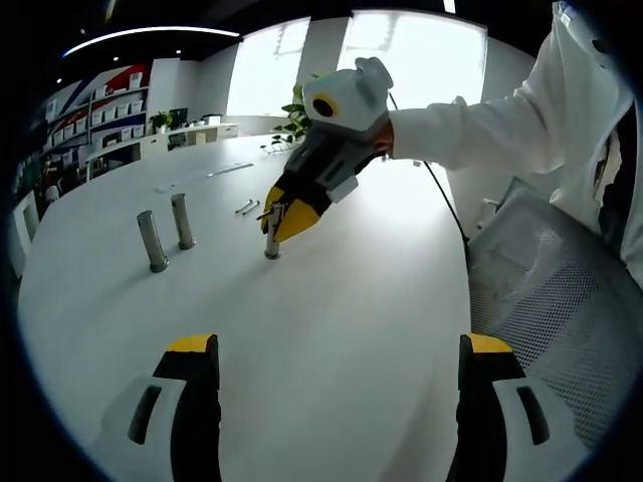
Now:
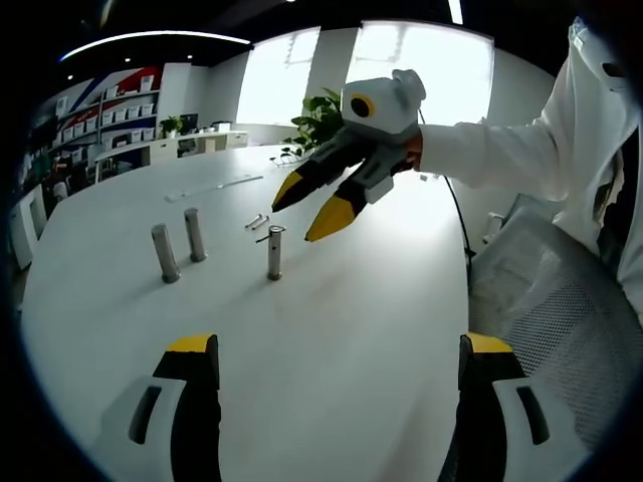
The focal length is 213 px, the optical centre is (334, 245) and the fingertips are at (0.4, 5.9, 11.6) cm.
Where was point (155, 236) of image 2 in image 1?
[141, 223]
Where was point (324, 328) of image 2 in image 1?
[321, 312]
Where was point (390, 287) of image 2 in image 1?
[386, 270]
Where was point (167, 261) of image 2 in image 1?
[154, 249]
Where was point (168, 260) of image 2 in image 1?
[155, 248]
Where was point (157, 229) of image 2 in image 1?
[142, 215]
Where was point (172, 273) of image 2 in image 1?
[159, 262]
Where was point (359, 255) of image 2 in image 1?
[352, 238]
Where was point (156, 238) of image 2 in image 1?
[142, 225]
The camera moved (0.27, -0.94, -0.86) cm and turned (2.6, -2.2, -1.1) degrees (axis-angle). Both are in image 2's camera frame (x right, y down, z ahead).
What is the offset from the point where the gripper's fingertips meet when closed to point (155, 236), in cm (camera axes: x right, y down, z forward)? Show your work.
In image 1: (141, 223)
Lens distortion: too large to triangulate
Depth by eye ≈ 16.1 cm
Right of the camera ≈ -18.3 cm
Down from the camera ≈ -0.9 cm
Offset = (right, down, depth) − fingertips = (-18.3, -0.9, 16.1) − (0.4, 5.9, 11.6) = (-18.7, -6.8, 4.5) cm
Would the fingertips close on that exact spot? no
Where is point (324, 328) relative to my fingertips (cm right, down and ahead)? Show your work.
In image 1: (321, 312)
Lens distortion: small
Without the rotation = (321, 312) rotated by (-2.6, 2.2, 1.1) degrees = (328, 322)
Disparity in y = 322 − 328 = -6 px, too small to triangulate
Depth by eye ≈ 19.2 cm
Right of the camera ≈ -1.0 cm
Down from the camera ≈ 7.9 cm
Offset = (right, down, depth) − fingertips = (-1.0, 7.9, 19.2) − (0.4, 5.9, 11.6) = (-1.4, 2.0, 7.6) cm
Would the fingertips close on that exact spot? no
